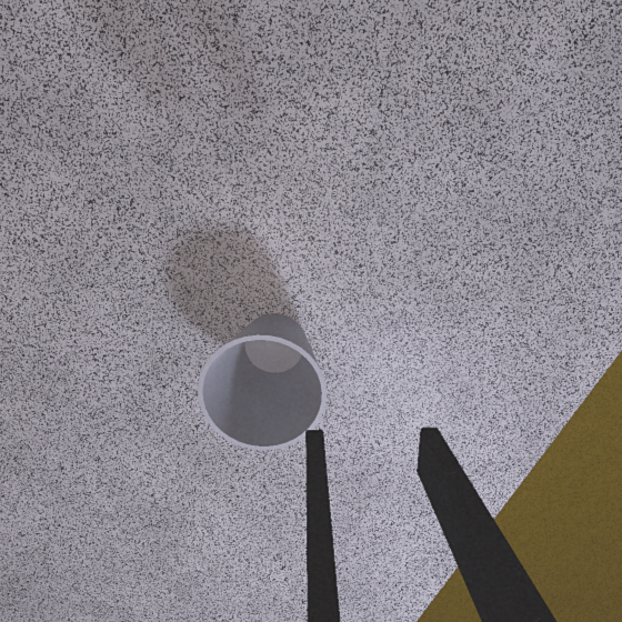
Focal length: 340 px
Let me know the depth of the spot at (x=434, y=314). Answer in a sentence. -> It's 29.2 centimeters away.
how much further is the spot at (x=521, y=441) than the cup near (x=263, y=385) from the cam
Tell me briefly. -> Estimated 4.6 centimeters.
Say how far the cup near (x=263, y=385) is from the spot at (x=318, y=409). Tell me briefly. -> About 7.5 centimeters, straight-line.
Determine whether the spot at (x=298, y=390) is located at a distance greater than 60 centimeters from the camera. True or false? -> false
What depth does the camera see the spot at (x=136, y=60) at? Tell me briefly. -> 23.8 centimeters from the camera.
I want to know how far the spot at (x=349, y=242) is from the camera. Tell me briefly. -> About 27.4 centimeters from the camera.
Are the camera and the spot at (x=318, y=409) more than 10 centimeters apart? True or false? -> true
Depth reading at the spot at (x=61, y=261)? Tell me briefly. -> 27.5 centimeters, roughly.
